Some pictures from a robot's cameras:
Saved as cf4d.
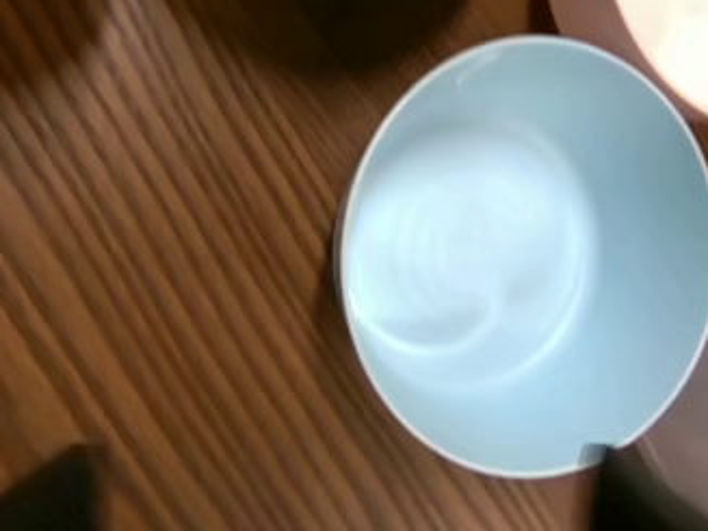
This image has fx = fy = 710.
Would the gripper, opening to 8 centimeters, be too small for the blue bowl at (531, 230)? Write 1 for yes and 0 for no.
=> 1
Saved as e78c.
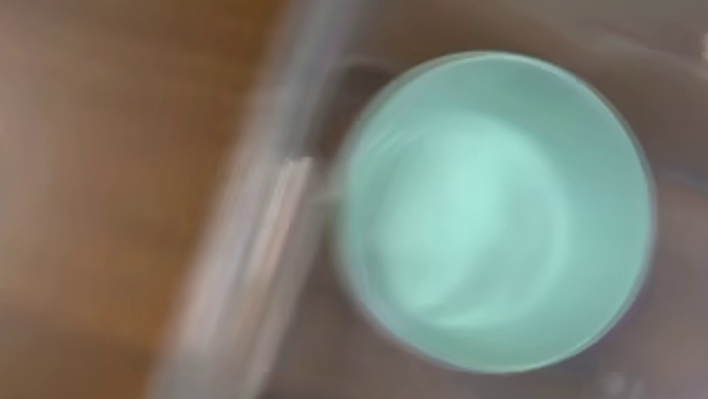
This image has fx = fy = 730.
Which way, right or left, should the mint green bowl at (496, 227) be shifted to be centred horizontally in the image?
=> left
